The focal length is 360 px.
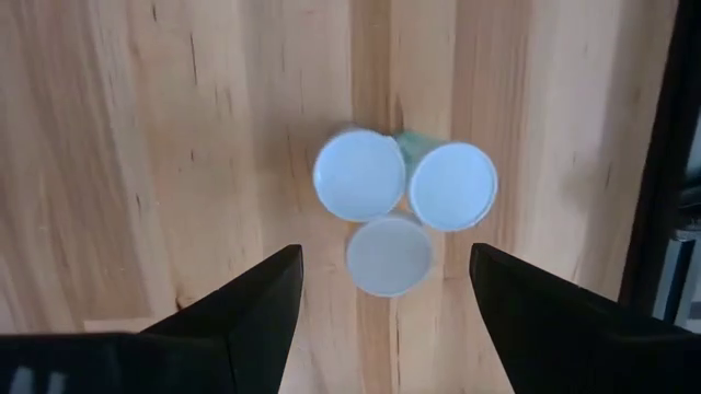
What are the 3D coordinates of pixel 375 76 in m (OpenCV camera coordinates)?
(0.008, -0.053, 0.155)

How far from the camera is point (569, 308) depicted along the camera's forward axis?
6.5 centimetres

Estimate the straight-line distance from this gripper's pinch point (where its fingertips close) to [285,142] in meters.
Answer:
0.079

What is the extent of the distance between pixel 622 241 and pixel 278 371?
0.633 ft

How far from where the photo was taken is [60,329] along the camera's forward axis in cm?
17.5

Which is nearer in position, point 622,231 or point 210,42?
point 210,42

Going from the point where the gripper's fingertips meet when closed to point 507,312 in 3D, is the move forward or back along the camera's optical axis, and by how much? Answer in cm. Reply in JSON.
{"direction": "back", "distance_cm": 2.6}

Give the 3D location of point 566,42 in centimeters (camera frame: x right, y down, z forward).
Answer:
(9.4, -6.9, 15.8)

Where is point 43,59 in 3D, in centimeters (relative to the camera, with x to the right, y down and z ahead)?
(-12.7, -5.5, 14.2)

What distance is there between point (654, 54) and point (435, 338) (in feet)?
0.577

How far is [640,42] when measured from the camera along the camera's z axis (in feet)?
0.525

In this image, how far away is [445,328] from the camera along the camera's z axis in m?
0.195

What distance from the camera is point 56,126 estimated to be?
5.87 inches

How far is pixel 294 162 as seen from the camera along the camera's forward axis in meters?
0.162

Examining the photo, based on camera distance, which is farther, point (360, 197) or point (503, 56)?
point (503, 56)

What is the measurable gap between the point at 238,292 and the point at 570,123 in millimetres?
168

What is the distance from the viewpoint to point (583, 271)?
19.2cm

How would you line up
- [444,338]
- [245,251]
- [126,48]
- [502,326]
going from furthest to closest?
1. [444,338]
2. [245,251]
3. [126,48]
4. [502,326]

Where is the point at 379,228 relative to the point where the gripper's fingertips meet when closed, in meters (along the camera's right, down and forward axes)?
(-0.004, -0.009, -0.004)

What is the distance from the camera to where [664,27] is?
6.27 inches

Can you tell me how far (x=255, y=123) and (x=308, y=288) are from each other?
86 mm

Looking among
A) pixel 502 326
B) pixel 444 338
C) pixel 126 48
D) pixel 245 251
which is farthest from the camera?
pixel 444 338

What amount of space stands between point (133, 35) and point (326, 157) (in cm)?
10.8

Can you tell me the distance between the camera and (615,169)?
0.176 metres

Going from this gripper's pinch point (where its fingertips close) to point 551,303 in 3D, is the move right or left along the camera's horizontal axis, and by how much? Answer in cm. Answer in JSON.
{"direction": "right", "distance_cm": 2.7}

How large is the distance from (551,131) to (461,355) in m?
0.130

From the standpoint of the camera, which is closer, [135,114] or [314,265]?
[135,114]
